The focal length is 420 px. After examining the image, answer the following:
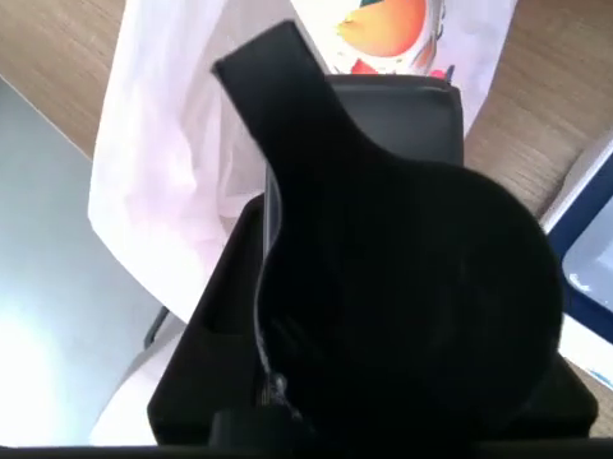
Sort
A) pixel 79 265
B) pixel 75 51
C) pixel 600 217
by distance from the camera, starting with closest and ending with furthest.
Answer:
pixel 600 217, pixel 75 51, pixel 79 265

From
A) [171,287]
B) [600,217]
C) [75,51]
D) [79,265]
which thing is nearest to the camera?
[600,217]

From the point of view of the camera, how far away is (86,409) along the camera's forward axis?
124.0cm

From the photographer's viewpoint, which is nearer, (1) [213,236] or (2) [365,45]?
(2) [365,45]

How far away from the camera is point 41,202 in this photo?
4.431 feet

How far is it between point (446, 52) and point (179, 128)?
0.150 meters

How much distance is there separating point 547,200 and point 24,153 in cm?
160.9

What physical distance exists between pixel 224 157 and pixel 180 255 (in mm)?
80

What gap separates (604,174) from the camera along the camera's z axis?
17.6cm

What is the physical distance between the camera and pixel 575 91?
0.245 metres

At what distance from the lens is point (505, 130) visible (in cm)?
25.5

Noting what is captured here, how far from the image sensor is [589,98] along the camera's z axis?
242 millimetres

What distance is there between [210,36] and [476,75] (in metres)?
0.160

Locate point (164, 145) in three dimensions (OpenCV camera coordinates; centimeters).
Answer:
(-7.9, -4.7, 23.1)

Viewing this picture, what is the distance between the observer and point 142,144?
0.220 metres

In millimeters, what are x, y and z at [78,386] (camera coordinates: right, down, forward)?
(-695, 482, 1255)

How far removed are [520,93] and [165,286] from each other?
0.787 feet

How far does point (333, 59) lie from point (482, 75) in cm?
7.3

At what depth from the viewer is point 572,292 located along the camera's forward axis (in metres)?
0.181

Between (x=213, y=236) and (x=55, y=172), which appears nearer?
(x=213, y=236)

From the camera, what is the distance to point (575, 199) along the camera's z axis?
17.9 centimetres

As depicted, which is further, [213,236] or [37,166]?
[37,166]

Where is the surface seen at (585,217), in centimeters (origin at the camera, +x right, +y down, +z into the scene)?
(12.1, -0.5, 18.0)
